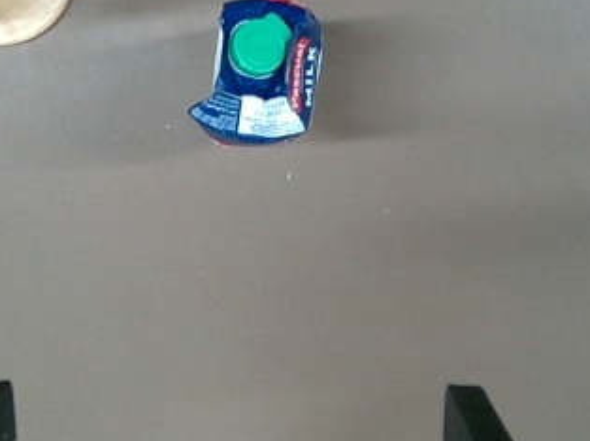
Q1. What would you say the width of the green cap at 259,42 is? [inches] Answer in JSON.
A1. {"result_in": 1.5}

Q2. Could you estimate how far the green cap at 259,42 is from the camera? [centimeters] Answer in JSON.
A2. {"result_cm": 40.9}

